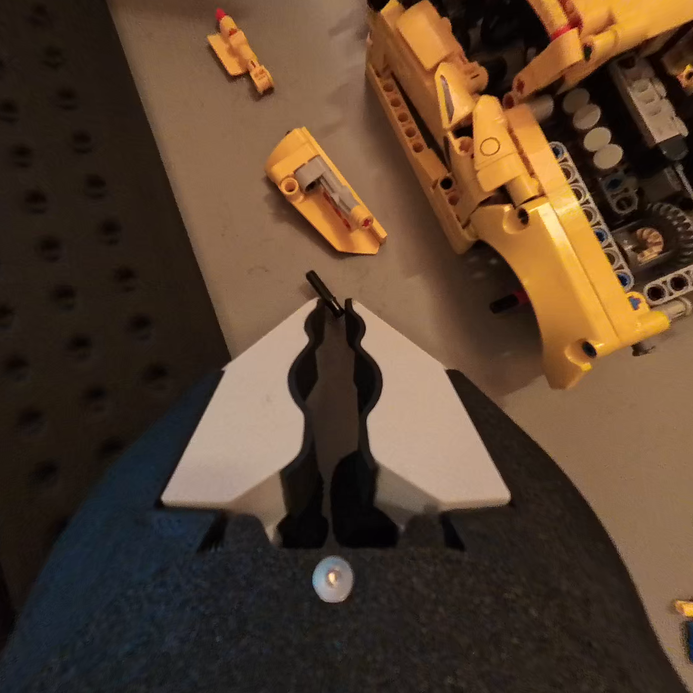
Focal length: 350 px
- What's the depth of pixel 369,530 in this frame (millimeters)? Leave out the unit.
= 151
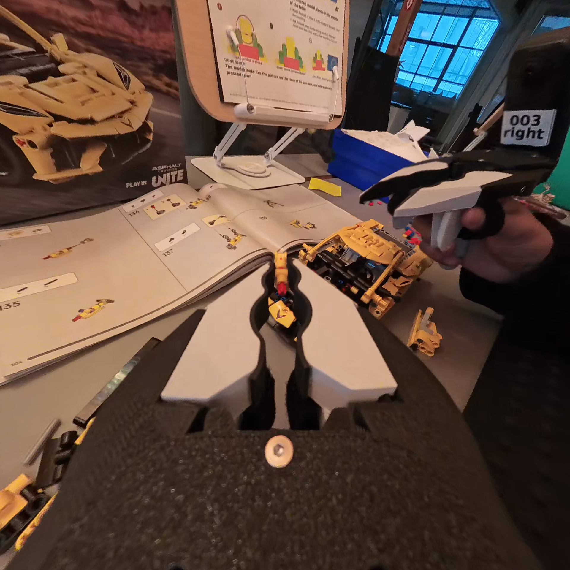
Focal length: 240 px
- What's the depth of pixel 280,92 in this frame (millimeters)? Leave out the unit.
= 396
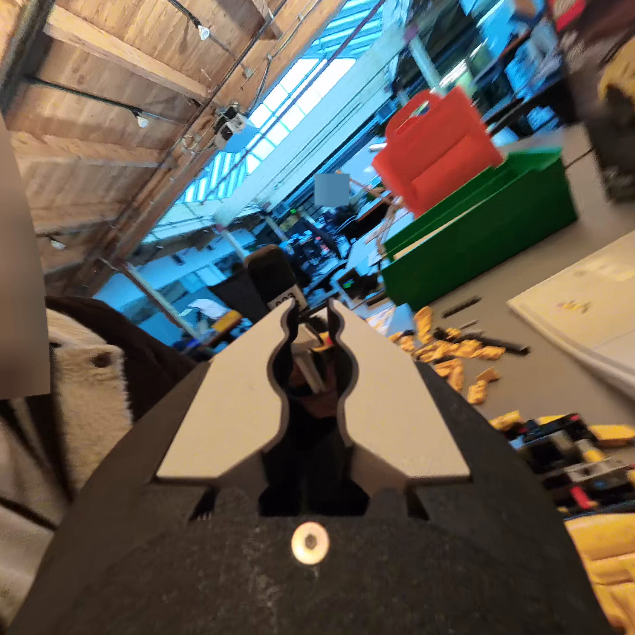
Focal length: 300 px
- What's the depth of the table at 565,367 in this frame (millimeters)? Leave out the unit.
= 262
